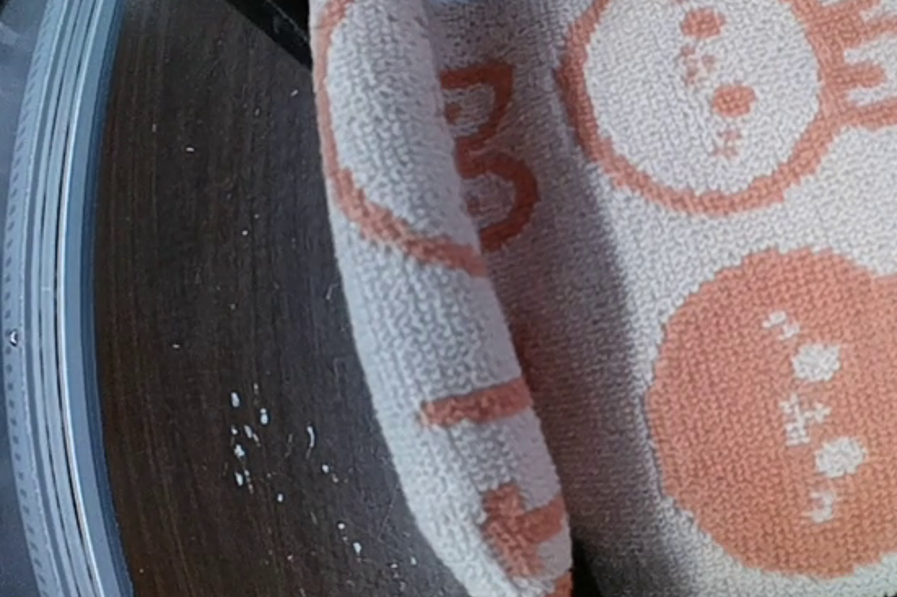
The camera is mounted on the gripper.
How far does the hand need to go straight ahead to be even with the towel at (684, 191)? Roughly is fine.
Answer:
That'd be 20 millimetres.
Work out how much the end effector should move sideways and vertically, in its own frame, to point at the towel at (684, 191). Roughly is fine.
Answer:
Shift 23 millimetres right and 64 millimetres up.
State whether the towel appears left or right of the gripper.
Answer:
For the towel, it's right.
